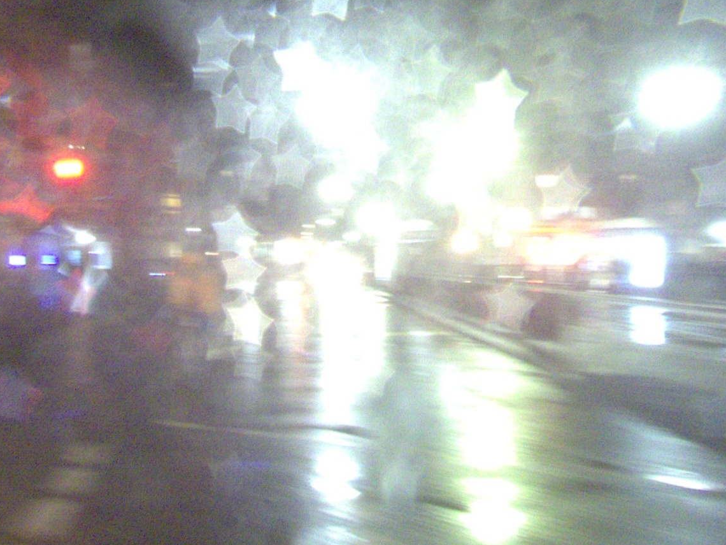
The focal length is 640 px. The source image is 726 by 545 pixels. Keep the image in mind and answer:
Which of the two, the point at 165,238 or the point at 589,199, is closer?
the point at 165,238

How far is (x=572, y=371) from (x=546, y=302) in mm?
1481

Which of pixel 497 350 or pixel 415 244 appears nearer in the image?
pixel 497 350

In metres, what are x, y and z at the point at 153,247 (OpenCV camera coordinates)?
(-17.76, -2.05, 52.30)

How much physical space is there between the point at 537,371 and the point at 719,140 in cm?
5415

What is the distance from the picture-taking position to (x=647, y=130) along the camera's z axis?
57.6 metres

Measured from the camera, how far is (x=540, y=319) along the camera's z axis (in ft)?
33.3

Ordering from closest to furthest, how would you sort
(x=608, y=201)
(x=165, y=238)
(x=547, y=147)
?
(x=165, y=238)
(x=608, y=201)
(x=547, y=147)

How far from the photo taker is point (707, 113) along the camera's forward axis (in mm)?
54812

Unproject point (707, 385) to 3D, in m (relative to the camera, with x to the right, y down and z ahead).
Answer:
(3.76, 1.21, 7.54)

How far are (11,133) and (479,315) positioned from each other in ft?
50.6

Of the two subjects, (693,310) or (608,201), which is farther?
(608,201)

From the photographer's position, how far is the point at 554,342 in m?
9.62

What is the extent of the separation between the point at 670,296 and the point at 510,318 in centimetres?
1246

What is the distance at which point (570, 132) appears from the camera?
208 ft

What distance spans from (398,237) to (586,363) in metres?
15.6

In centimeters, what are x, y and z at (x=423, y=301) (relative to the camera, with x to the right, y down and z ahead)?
(177, 82, 1939)

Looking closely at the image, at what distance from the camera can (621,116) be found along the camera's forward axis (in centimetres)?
5264

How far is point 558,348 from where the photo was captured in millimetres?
10051

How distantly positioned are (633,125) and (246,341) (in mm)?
53658

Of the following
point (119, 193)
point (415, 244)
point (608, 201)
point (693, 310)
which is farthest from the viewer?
point (608, 201)

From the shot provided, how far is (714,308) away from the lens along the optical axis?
18863mm

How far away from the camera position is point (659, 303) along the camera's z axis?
71.5ft
